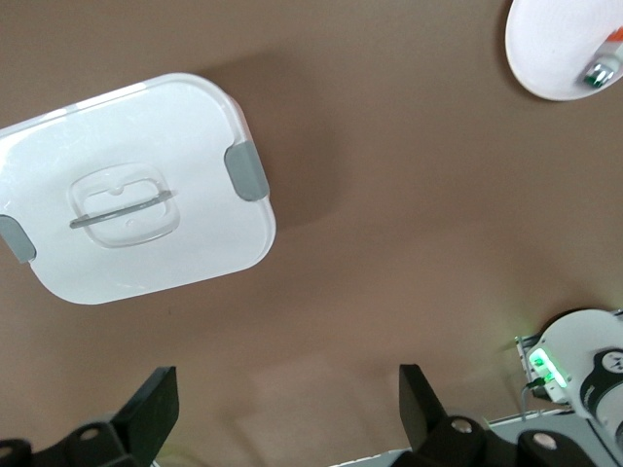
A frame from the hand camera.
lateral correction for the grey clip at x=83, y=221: Left.
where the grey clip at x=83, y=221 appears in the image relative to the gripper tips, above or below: Above.
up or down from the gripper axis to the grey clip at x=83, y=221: Up.
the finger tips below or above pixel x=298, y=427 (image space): Above.
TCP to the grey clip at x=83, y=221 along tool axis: 29.4 centimeters.
